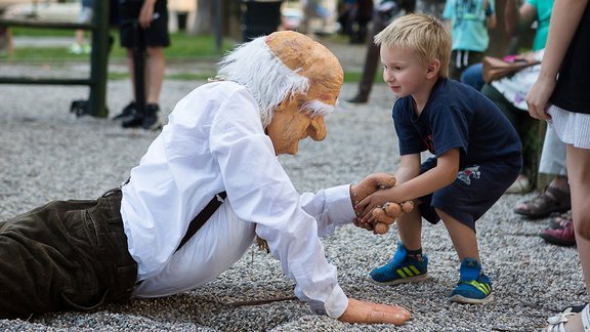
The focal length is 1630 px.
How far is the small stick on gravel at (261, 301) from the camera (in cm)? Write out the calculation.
Edges: (227, 305), (296, 298)
True size across the view ≈ 23.0 cm
Size in pixels = √((296 − 227)² + (305 − 298)²) = 69 px
Depth = focal length × true size / size in pixels = 1630 × 23.0 / 69 = 543.3 cm
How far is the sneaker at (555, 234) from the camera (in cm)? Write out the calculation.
Edges: (539, 234), (574, 234)
True size across the view ≈ 15.5 cm
Size in pixels = 574 − 539 = 35 px
Depth = focal length × true size / size in pixels = 1630 × 15.5 / 35 = 721.9 cm
